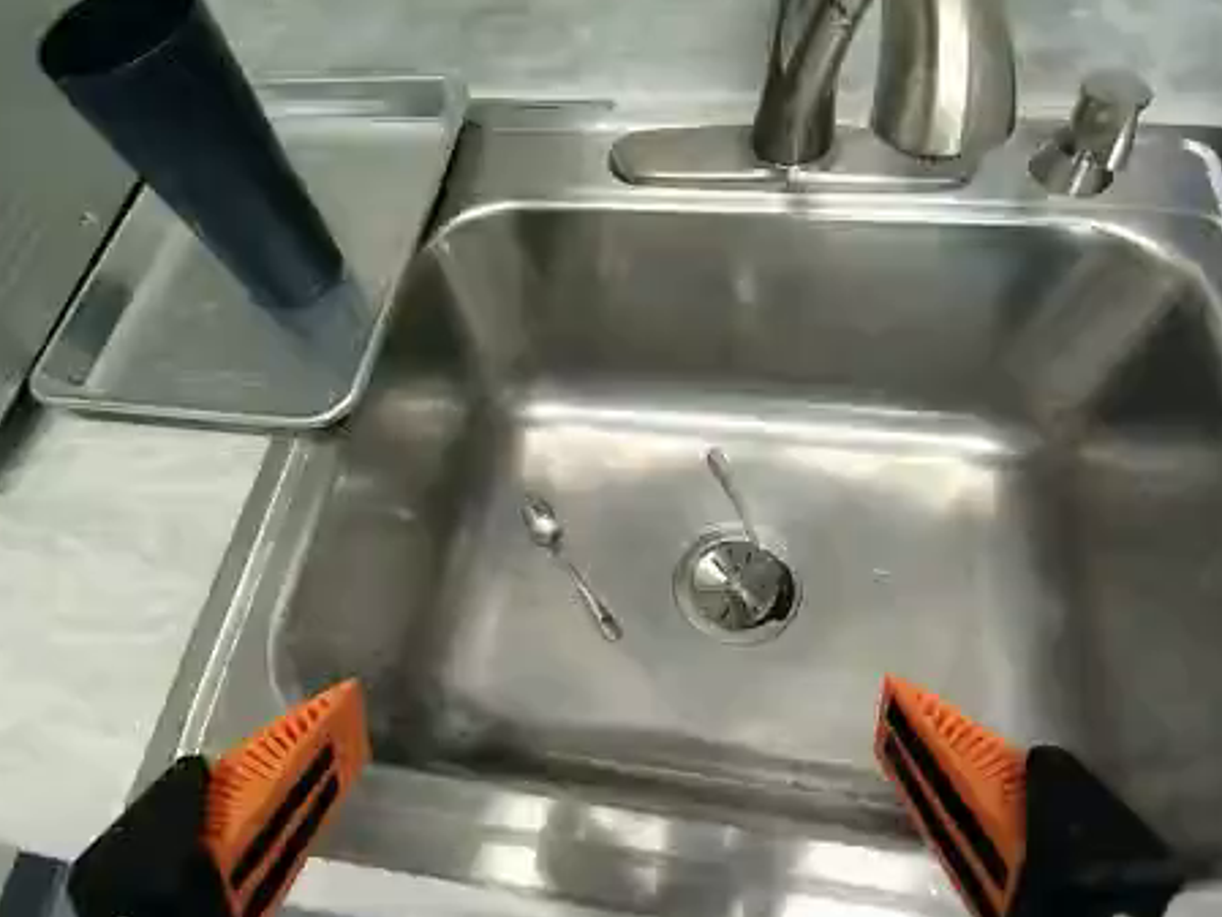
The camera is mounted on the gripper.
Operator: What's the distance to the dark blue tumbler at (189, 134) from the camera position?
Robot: 34 cm, roughly.
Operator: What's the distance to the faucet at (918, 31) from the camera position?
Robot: 23 cm, roughly.
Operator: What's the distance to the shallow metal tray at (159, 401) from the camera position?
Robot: 44 cm, roughly.
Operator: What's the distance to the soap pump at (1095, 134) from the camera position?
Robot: 40 cm, roughly.
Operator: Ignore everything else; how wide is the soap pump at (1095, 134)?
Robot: About 4 cm.
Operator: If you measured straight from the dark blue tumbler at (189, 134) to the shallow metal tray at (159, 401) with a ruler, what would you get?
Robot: approx 17 cm
